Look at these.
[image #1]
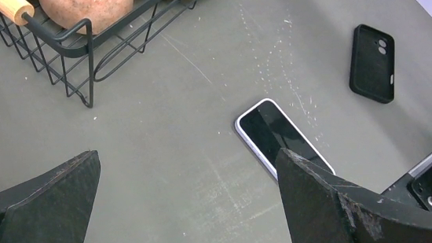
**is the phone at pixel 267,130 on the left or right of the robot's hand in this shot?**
right

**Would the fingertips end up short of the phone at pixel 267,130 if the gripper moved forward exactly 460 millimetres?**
no

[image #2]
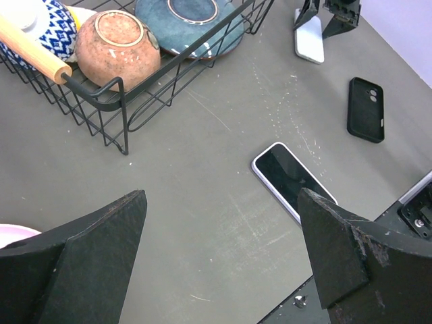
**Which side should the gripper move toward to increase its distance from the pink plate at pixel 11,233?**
right

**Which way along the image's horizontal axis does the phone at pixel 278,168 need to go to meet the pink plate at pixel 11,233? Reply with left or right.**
left

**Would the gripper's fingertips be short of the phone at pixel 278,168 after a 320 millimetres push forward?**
no

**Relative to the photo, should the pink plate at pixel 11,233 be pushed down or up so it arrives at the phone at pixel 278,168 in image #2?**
up

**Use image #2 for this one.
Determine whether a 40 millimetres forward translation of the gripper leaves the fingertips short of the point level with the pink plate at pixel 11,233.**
yes

